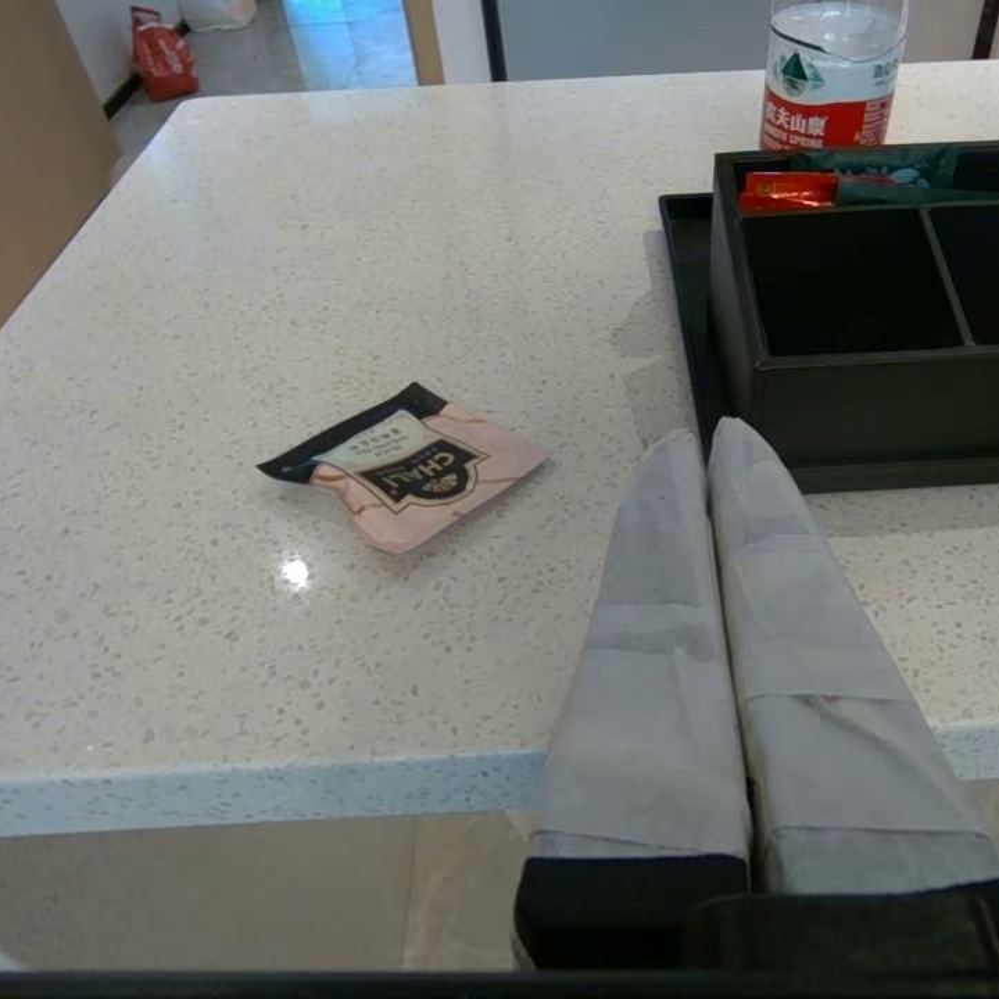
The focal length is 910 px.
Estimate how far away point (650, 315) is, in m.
0.463
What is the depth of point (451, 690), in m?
0.310
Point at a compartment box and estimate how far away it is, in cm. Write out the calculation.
Pixel: (937, 328)
Edge pixels: (939, 202), (950, 453)
Span in the image = √((950 − 939)² + (453 − 202)²) = 251 px
Physical span ≈ 9.9 cm
Distance from the camera = focal length × physical span ÷ span in the image = 910 × 9.9 ÷ 251 = 35.9 cm
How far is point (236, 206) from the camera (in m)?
0.560
